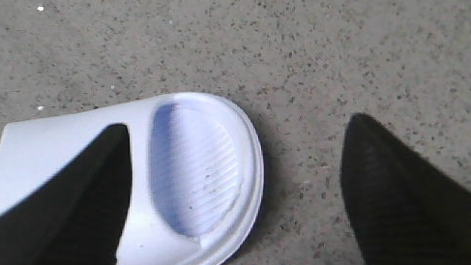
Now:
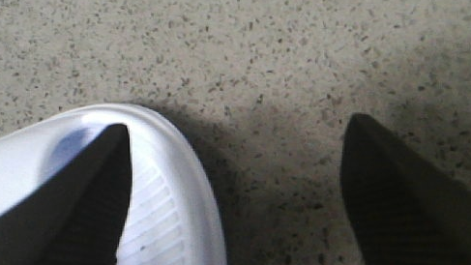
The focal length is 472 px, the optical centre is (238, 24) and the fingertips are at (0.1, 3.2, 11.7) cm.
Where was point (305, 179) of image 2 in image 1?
[317, 148]
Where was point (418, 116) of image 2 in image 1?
[395, 113]
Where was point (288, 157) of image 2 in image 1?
[307, 135]
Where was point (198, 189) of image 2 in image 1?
[253, 148]
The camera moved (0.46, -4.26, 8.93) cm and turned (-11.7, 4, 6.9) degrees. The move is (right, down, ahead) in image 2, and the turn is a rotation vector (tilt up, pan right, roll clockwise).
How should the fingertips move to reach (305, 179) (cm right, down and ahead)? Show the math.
In image 1: (317, 148)
Lens distortion: small
Without the rotation = (317, 148) rotated by (11.7, -4, -6.9) degrees = (290, 40)
Disparity in y = 40 - 179 = -139 px
Pixels from centre = 40 - 24 = 16 px
Depth = (focal length * move down - pixels from centre * move ahead) / disparity = (472 * (-4.26) - 16 * 8.93) / (-139) = (-2010.72 - 142.88) / (-139) = -2153.6 / (-139) = 15.5 cm
Right of the camera = (x - centre x) * depth / focal length = (305 - 238) * 15.5 / 472 = 2.2 cm
Down from the camera = (y - centre y) * depth / focal length = (179 - 24) * 15.5 / 472 = 5.1 cm
Offset = (right, down, depth) - fingertips = (2.2, 5.1, 15.5) - (0.1, 3.2, 11.7) = (2.1, 1.9, 3.8) cm
Would closing now pinch that exact spot? no
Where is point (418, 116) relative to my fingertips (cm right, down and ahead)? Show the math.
In image 1: (395, 113)
Lens distortion: small
Without the rotation = (395, 113) rotated by (11.7, -4, -6.9) degrees = (361, -2)
Disparity in y = -2 - 116 = -118 px
Pixels from centre = -2 - 24 = -26 px
Depth = (focal length * move down - pixels from centre * move ahead) / disparity = (472 * (-4.26) - (-26) * 8.93) / (-118) = (-2010.72 - (-232.18)) / (-118) = -1778.54 / (-118) = 15.1 cm
Right of the camera = (x - centre x) * depth / focal length = (418 - 238) * 15.1 / 472 = 5.8 cm
Down from the camera = (y - centre y) * depth / focal length = (116 - 24) * 15.1 / 472 = 2.9 cm
Offset = (right, down, depth) - fingertips = (5.8, 2.9, 15.1) - (0.1, 3.2, 11.7) = (5.7, -0.3, 3.4) cm
Would closing now pinch that exact spot? no
